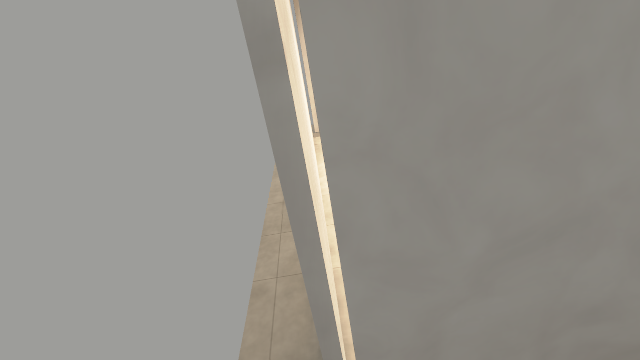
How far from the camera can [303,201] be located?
843 mm

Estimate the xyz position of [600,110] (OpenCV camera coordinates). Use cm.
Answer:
(66.8, -16.6, 69.5)

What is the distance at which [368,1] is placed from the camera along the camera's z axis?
0.56m

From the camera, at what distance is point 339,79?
2.050ft

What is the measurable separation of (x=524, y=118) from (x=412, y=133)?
0.27m

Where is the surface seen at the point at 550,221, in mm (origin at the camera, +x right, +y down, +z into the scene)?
(658, 118, 834)

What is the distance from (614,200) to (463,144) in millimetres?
506

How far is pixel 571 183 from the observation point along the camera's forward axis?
781 mm

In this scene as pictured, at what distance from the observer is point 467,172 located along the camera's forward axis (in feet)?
2.45

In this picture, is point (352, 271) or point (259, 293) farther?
point (259, 293)

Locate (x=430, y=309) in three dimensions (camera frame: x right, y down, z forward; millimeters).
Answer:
(364, 427, 963)

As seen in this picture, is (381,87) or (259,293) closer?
(381,87)

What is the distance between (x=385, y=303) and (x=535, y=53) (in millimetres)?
778

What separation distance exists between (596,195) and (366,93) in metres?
0.72

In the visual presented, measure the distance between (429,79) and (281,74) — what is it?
335 mm

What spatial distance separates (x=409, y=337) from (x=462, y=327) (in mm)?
187

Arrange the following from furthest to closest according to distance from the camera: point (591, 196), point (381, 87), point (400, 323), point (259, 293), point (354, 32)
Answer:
1. point (259, 293)
2. point (400, 323)
3. point (591, 196)
4. point (381, 87)
5. point (354, 32)

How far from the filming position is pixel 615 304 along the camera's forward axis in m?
1.01

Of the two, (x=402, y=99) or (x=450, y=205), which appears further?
(x=450, y=205)

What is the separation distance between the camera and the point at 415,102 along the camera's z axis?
658mm

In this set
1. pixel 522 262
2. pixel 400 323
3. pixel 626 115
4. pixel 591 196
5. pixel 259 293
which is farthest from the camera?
pixel 259 293

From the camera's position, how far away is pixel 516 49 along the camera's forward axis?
2.040ft

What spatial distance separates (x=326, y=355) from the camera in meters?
1.16
